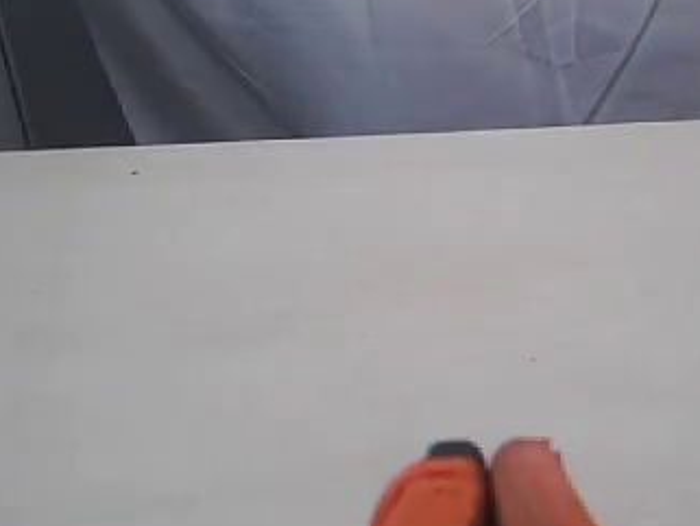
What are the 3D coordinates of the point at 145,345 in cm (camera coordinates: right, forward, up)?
(-9.3, 50.9, -3.8)

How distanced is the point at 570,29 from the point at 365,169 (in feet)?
0.79

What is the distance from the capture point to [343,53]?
2.755ft

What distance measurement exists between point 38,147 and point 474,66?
18.88 inches

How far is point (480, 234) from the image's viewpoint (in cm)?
57.3

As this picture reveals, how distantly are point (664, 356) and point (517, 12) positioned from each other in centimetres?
40.2

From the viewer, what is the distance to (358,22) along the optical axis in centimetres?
82.1

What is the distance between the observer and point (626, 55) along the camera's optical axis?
0.80 metres

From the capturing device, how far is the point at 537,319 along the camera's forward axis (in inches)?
19.49

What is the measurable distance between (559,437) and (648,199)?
21.5 centimetres

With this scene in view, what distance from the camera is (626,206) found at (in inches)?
23.02

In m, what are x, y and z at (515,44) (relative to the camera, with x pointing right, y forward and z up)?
(0.126, 0.805, 0.166)

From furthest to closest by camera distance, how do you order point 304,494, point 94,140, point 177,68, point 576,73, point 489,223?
1. point 94,140
2. point 177,68
3. point 576,73
4. point 489,223
5. point 304,494

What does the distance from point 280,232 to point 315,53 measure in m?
0.29

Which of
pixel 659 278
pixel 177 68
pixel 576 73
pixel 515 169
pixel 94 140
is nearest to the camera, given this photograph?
pixel 659 278

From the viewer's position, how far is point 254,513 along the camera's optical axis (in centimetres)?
40.5

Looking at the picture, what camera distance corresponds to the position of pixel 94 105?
101.1 centimetres

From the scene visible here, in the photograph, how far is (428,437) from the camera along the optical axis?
431mm

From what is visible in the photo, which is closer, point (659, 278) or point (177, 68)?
point (659, 278)

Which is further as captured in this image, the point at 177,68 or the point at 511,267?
the point at 177,68

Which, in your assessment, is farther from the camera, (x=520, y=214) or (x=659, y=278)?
(x=520, y=214)

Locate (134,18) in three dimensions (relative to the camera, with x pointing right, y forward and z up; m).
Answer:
(-0.176, 0.910, 0.202)

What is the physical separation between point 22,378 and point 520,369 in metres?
0.22
